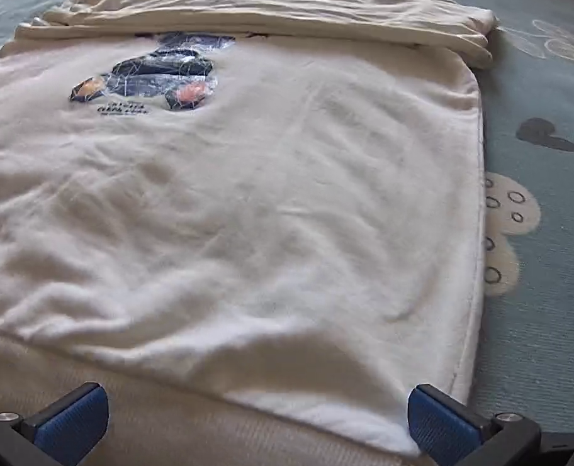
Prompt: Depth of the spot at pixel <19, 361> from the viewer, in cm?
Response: 15.5 centimeters

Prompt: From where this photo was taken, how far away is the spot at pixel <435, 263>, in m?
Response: 0.188 meters

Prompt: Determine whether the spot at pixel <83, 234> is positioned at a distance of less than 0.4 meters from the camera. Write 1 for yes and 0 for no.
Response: 1

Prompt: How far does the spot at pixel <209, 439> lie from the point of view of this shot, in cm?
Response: 14.0 centimeters

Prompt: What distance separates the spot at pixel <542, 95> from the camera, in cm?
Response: 30.2 centimeters

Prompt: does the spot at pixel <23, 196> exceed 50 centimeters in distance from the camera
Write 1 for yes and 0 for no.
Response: 0

